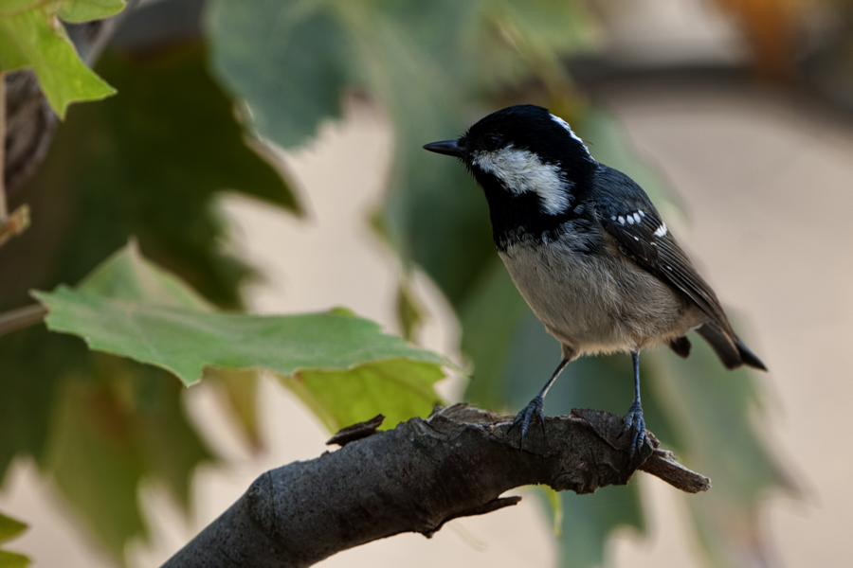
In this image, the depth of the green leaf near <210, 329> is roughly 31.2 centimeters.
The bird sits 33.1 centimeters from the camera.
The depth at pixel <517, 219> is 33.0 centimeters.
